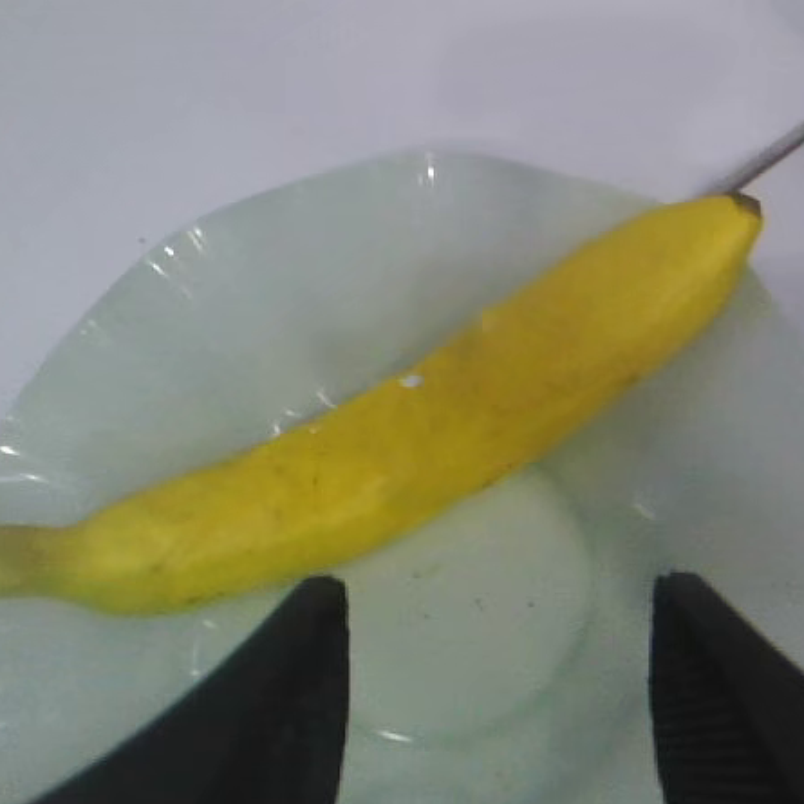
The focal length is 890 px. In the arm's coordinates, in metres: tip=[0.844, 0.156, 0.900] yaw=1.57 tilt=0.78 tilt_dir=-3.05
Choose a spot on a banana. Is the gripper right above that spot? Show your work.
Banana: at (288, 510)
Spot straight below the gripper: (531, 713)
Offset right in the picture ≈ -0.054 m
Offset up in the picture ≈ 0.041 m
Picture right, in the arm's axes = (cos(yaw), sin(yaw)) = (cos(1.57), sin(1.57)) = (0.001, 1.000)
Picture up, in the arm's axes = (-sin(yaw), cos(yaw)) = (-1.000, 0.001)
Move = offset right × picture right + offset up × picture up = -0.054 × (0.001, 1.000) + 0.041 × (-1.000, 0.001) = (-0.041, -0.054) m
Goal = tip + move = (0.844, 0.156) + (-0.041, -0.054) = (0.803, 0.102) m
Length of the move = √((-0.041)² + (-0.054)²) = 0.068 m
Lined up (within 0.02 m)? 0.068 ≥ 0.02, so no
